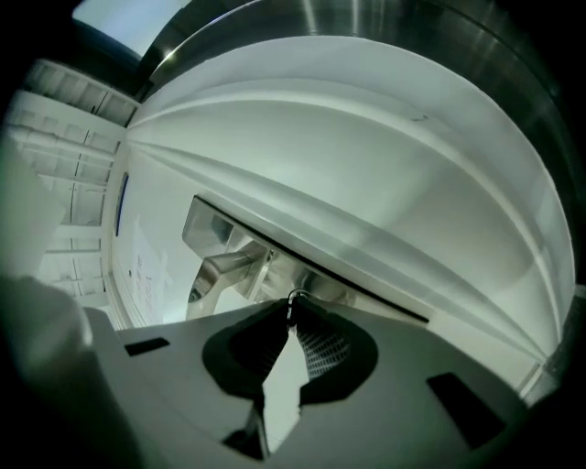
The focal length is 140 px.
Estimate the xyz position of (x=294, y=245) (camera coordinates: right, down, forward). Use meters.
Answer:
(0.001, 0.012, 0.127)

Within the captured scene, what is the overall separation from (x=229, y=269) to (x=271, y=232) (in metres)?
0.052

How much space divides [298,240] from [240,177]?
0.077 metres

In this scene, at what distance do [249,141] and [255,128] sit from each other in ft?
0.038

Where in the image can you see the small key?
(294, 295)

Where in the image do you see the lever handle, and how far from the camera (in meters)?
(229, 267), 0.103 meters

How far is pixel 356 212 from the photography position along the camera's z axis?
0.272ft

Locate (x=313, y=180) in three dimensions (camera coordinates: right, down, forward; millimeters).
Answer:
(13, -35, 88)

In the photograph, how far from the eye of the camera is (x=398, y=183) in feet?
0.222

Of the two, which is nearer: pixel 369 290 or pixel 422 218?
pixel 422 218

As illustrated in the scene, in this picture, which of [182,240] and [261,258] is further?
[182,240]

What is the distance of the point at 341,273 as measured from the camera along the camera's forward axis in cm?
11.4

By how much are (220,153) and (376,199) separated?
0.460 feet

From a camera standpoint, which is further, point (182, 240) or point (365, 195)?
point (182, 240)

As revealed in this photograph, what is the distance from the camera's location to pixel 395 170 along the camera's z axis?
6.7cm

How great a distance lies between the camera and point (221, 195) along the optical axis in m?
0.125

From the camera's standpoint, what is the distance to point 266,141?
0.093 metres

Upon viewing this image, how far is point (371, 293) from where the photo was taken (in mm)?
107

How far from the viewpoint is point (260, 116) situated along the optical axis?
91 millimetres
